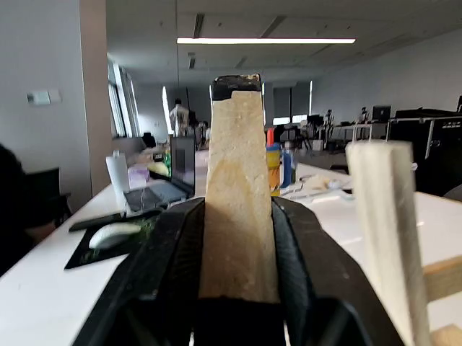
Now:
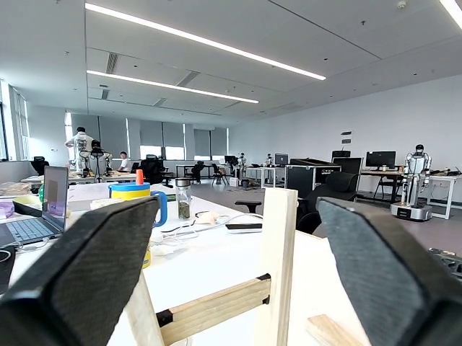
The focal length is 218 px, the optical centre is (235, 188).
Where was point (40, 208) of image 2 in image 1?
[166, 174]
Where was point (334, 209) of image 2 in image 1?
moved
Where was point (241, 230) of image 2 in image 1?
hidden
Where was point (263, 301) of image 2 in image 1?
out of view
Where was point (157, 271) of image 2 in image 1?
hidden
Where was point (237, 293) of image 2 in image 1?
out of view
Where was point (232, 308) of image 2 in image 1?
out of view
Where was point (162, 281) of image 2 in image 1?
hidden
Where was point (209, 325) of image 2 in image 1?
[451, 292]
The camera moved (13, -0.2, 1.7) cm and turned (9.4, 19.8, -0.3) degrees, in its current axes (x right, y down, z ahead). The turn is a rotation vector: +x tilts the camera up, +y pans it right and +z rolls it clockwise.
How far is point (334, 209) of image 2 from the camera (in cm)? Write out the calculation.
Same point in image 1: it moved, so can't triangulate
Depth ≈ 8.1 cm
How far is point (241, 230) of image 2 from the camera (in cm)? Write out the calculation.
Same point in image 1: hidden, so can't triangulate
Depth ≈ 77.4 cm
